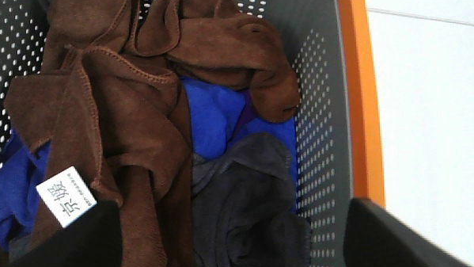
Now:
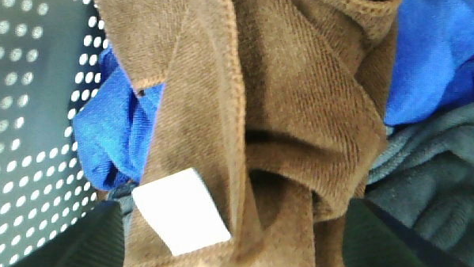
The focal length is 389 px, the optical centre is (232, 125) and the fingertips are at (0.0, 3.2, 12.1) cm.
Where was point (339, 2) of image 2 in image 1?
[145, 78]
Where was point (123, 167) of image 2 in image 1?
[23, 219]
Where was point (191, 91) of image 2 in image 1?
[70, 132]
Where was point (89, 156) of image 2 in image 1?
out of view
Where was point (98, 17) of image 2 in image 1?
[4, 120]
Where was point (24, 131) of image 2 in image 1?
out of view
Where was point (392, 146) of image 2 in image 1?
[205, 169]
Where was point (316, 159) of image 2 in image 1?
[147, 152]
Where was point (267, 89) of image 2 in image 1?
[115, 124]
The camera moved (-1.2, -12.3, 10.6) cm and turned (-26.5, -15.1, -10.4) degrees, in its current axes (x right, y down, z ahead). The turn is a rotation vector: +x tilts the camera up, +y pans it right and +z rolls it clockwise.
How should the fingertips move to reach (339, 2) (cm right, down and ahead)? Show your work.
Same point in image 1: (145, 78)
Lens distortion: small
Without the rotation = (145, 78) rotated by (26.5, 15.1, 10.4) degrees = (274, -136)
Parallax in y = -136 - 2 = -138 px
Pixels from centre = -136 - 125 = -261 px
Depth = (focal length × move down - pixels from centre × move ahead) / parallax = (389 × (-12.3) - (-261) × 10.6) / (-138) = (-4784.7 - (-2766.6)) / (-138) = -2018.1 / (-138) = 14.6 cm
Right of the camera = (x - centre x) × depth / focal length = (339 - 232) × 14.6 / 389 = 4.0 cm
Down from the camera = (y - centre y) × depth / focal length = (2 - 125) × 14.6 / 389 = -4.6 cm
From the fingertips = (right, down, depth) - fingertips = (4.0, -4.6, 14.6) - (0.0, 3.2, 12.1) = (4.0, -7.8, 2.5) cm
Between the fingers? no
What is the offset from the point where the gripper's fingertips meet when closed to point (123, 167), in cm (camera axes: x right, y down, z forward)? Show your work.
Same point in image 1: (23, 219)
Lens distortion: small
Without the rotation = (23, 219) rotated by (26.5, 15.1, 10.4) degrees = (144, 8)
Parallax in y = 8 - 167 = -159 px
Pixels from centre = 8 - 125 = -117 px
Depth = (focal length × move down - pixels from centre × move ahead) / parallax = (389 × (-12.3) - (-117) × 10.6) / (-159) = (-4784.7 - (-1240.2)) / (-159) = -3544.5 / (-159) = 22.3 cm
Right of the camera = (x - centre x) × depth / focal length = (123 - 232) × 22.3 / 389 = -6.2 cm
Down from the camera = (y - centre y) × depth / focal length = (167 - 125) × 22.3 / 389 = 2.4 cm
From the fingertips = (right, down, depth) - fingertips = (-6.2, 2.4, 22.3) - (0.0, 3.2, 12.1) = (-6.2, -0.8, 10.2) cm
Between the fingers? no
